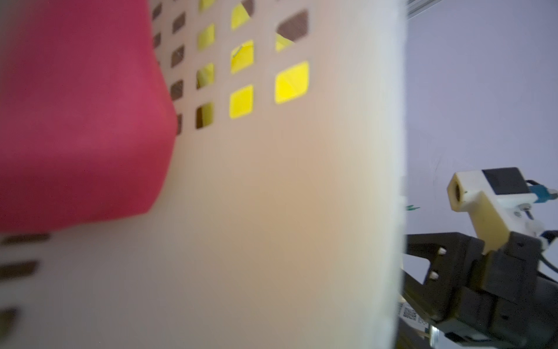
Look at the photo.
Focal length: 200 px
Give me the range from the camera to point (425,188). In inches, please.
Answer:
around 15.4 inches
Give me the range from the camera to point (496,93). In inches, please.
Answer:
around 13.8 inches
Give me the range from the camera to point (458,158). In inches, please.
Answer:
around 14.5 inches
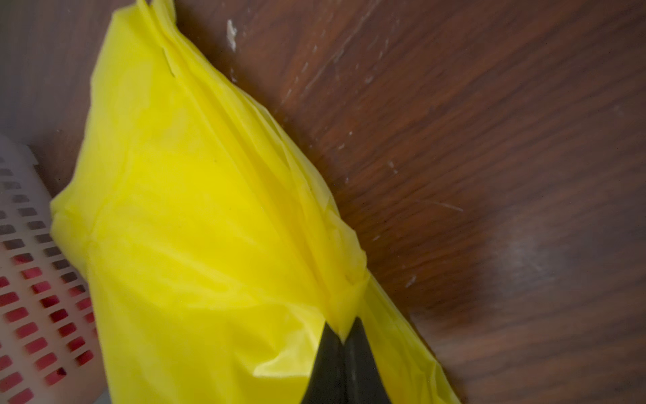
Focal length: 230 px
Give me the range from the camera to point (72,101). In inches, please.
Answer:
around 5.6 inches
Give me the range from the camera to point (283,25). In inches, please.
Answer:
around 3.5 inches
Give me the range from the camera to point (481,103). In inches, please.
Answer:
around 2.9 inches
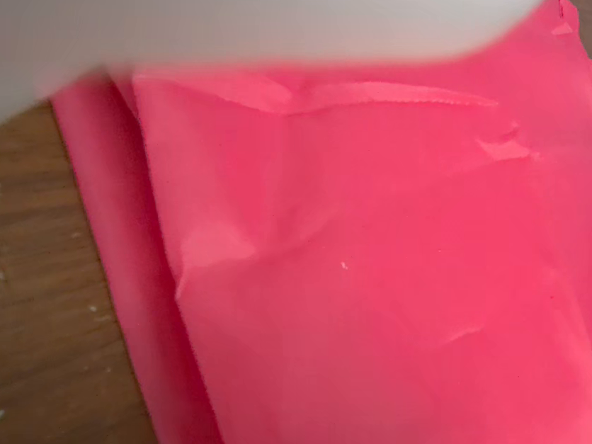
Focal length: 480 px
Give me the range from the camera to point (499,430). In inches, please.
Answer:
around 4.7 inches
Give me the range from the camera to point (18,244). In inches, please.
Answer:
around 4.5 inches
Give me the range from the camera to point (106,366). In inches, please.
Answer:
around 4.5 inches
